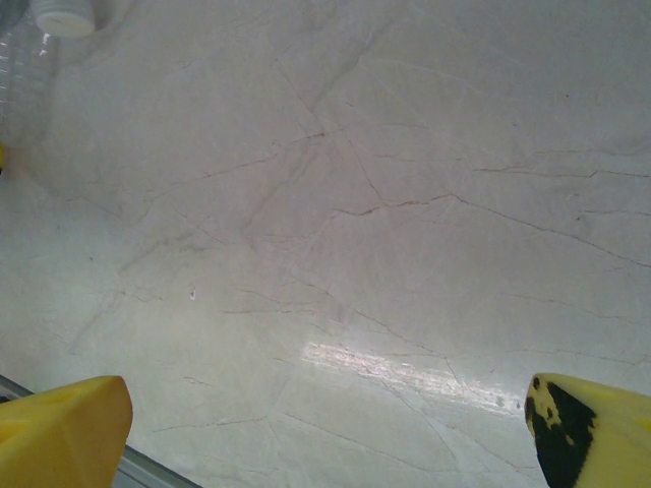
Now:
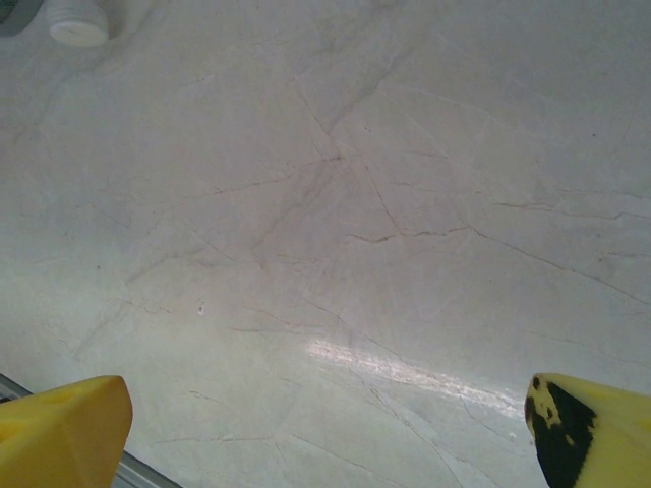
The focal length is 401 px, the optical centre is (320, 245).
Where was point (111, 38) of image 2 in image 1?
[98, 29]
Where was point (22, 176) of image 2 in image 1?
[14, 172]
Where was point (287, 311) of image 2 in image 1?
[277, 290]
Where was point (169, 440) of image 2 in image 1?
[165, 428]
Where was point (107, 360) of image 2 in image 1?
[102, 351]
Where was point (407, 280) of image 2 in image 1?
[392, 250]
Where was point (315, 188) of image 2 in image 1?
[301, 166]
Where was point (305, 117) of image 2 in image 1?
[289, 96]
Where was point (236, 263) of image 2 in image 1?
[226, 246]
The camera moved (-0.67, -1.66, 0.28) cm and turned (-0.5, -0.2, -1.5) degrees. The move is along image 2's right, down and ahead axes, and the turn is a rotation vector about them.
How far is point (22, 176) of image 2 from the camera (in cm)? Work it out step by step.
Match in image 1: (14, 172)
Lens distortion: small
With the camera's turn undone = (14, 172) rotated by (0.5, 0.2, 1.5) degrees = (18, 161)
Parallax in y = 161 - 176 = -15 px
Pixels from centre = 161 - 245 = -84 px
Depth = (focal length × move down - pixels from centre × move ahead) / parallax = (401 × (-1.66) - (-84) × 0.28) / (-15) = (-665.66 - (-23.52)) / (-15) = -642.14 / (-15) = 42.8 cm
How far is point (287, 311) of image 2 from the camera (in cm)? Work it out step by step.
Match in image 1: (277, 290)
Lens distortion: small
With the camera's turn undone = (277, 290) rotated by (0.5, 0.2, 1.5) degrees = (277, 285)
Parallax in y = 285 - 311 = -26 px
Pixels from centre = 285 - 245 = 40 px
Depth = (focal length × move down - pixels from centre × move ahead) / parallax = (401 × (-1.66) - 40 × 0.28) / (-26) = (-665.66 - 11.2) / (-26) = -676.86 / (-26) = 26.0 cm
